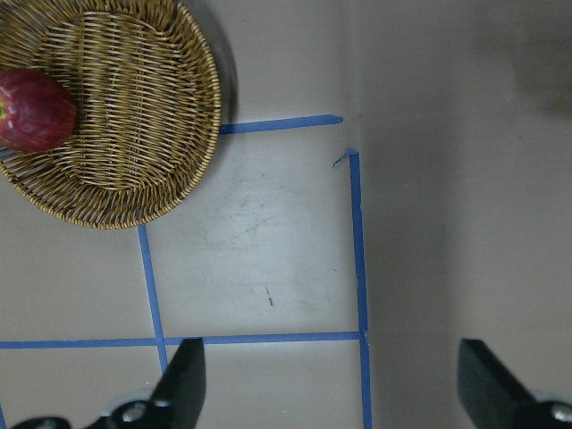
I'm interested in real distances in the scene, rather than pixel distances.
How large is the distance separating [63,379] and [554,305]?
570mm

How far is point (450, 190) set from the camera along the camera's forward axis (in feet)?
1.365

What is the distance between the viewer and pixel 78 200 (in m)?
0.434

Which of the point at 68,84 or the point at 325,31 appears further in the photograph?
the point at 68,84

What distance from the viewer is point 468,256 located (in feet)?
1.406

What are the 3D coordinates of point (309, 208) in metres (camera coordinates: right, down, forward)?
(0.022, -0.008, 0.434)

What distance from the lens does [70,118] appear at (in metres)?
0.402

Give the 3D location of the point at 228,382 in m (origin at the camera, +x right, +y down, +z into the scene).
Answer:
(-0.070, 0.195, 0.486)

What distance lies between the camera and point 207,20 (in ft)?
1.326

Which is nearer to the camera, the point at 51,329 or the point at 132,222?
the point at 132,222

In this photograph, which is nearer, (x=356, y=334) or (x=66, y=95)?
(x=66, y=95)

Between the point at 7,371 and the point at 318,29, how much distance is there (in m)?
0.544

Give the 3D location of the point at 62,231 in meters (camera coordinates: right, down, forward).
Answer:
(-0.255, 0.017, 0.467)

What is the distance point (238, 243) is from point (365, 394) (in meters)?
0.226

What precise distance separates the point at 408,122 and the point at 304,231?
0.498ft

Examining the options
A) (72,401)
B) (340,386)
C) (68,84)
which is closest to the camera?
(68,84)

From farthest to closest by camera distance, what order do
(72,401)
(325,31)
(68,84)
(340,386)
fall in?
(72,401) > (340,386) > (68,84) > (325,31)

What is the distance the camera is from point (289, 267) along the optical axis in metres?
0.450

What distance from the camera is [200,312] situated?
0.471 m

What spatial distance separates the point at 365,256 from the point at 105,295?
30.0 cm

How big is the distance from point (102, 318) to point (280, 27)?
0.378m

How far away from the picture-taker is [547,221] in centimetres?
41.3

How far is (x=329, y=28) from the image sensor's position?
1.296ft
